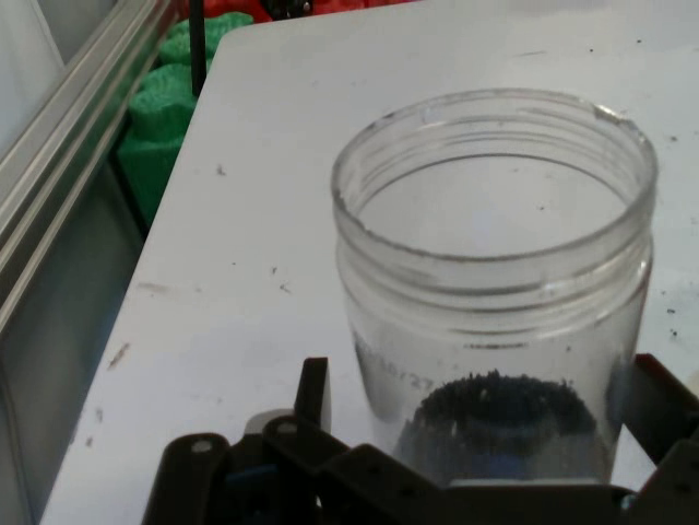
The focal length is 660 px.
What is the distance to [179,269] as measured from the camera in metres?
0.41

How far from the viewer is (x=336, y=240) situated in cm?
41.0

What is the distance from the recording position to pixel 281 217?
0.44m

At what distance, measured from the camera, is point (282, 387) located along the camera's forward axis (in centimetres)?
33.0

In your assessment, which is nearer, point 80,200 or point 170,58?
point 80,200

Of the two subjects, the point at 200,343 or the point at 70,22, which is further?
the point at 70,22

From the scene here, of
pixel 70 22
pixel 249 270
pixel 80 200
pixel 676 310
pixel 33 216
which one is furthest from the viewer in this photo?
pixel 70 22

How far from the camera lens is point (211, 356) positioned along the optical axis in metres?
0.35

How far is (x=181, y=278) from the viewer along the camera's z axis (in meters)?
0.41

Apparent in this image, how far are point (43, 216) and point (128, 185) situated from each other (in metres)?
0.24

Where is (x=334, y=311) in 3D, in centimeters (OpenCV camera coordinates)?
(-0.9, 2.7, 36.7)

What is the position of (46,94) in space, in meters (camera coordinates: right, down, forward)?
(-0.322, -0.178, 0.708)

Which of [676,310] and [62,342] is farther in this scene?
[62,342]

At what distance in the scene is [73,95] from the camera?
2.230 ft

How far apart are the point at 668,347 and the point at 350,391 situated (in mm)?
153

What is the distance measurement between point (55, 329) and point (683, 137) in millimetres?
611

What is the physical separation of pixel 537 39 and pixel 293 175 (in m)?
0.28

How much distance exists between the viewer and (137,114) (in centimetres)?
73.3

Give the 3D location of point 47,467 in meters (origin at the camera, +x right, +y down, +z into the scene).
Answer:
(-0.304, 0.207, 0.671)

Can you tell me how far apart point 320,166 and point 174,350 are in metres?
0.19

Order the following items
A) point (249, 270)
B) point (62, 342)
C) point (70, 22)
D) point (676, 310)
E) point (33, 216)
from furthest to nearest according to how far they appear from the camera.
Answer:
1. point (70, 22)
2. point (62, 342)
3. point (33, 216)
4. point (249, 270)
5. point (676, 310)

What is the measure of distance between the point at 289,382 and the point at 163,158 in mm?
479

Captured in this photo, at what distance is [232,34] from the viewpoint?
2.316 ft
